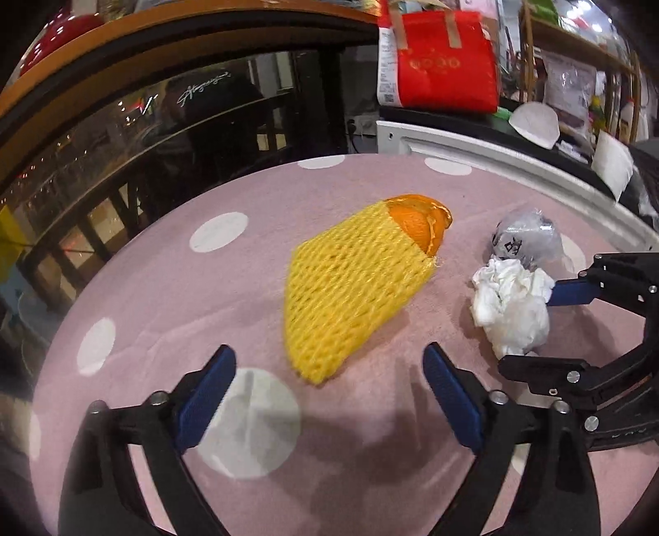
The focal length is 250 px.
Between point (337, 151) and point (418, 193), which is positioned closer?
point (418, 193)

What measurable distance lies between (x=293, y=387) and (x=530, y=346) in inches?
5.54

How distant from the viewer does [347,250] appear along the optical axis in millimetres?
141

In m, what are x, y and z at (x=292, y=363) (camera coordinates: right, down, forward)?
(-0.020, 0.045, 0.126)

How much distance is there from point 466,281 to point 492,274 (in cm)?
2.6

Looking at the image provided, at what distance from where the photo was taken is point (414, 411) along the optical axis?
0.117m

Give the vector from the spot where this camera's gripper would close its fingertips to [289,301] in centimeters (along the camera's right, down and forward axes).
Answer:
(-2.4, -2.1, 1.8)

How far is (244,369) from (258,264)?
0.095 m

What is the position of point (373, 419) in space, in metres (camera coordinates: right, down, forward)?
(0.023, 0.076, 0.118)

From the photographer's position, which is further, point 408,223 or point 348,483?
point 408,223

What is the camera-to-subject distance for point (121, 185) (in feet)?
1.934

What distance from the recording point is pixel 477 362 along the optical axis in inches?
5.09

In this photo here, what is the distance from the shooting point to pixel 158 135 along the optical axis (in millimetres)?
682

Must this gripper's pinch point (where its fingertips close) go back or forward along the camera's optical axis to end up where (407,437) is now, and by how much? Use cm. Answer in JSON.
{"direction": "back", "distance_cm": 2.3}

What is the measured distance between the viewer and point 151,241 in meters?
0.271

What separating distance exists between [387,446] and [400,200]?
16.8 centimetres

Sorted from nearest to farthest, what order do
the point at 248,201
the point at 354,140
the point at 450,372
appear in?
the point at 450,372 → the point at 248,201 → the point at 354,140

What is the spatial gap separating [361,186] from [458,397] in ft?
0.848

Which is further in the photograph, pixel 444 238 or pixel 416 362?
pixel 444 238

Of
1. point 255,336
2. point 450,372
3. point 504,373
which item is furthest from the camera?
point 255,336

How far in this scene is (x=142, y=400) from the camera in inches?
5.07

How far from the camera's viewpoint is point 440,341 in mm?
144

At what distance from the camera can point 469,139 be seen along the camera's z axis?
0.406 meters

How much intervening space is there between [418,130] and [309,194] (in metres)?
0.354

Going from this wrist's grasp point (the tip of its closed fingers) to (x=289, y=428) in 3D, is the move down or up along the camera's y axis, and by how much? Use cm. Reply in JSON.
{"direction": "down", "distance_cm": 4.7}

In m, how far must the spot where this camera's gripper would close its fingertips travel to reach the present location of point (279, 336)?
0.045

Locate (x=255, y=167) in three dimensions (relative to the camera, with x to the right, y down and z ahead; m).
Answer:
(-0.335, -0.486, 1.018)
